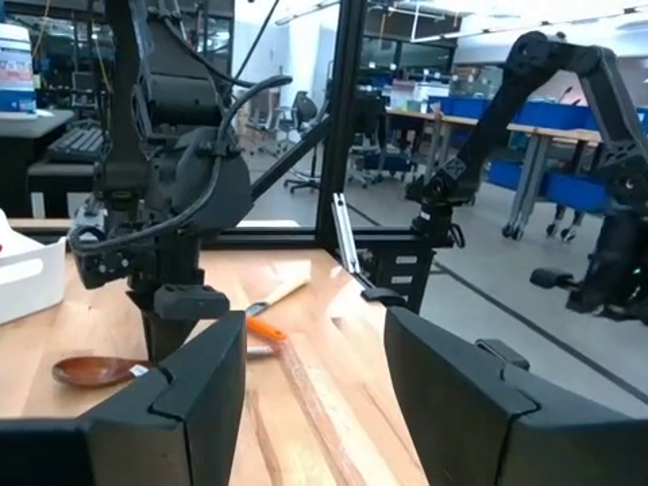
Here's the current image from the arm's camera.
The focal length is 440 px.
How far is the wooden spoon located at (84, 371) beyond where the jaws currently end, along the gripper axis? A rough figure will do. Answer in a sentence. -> Only counting the approach direction, the wooden spoon located at (84, 371) is forward of the fingertip plane by 24 centimeters.
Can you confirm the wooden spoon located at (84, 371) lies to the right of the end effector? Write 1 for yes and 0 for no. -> 0
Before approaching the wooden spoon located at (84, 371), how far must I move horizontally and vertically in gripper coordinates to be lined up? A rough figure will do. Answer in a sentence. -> The alignment correction needed for the wooden spoon located at (84, 371) in the tool frame is 19 centimeters left and 19 centimeters down.
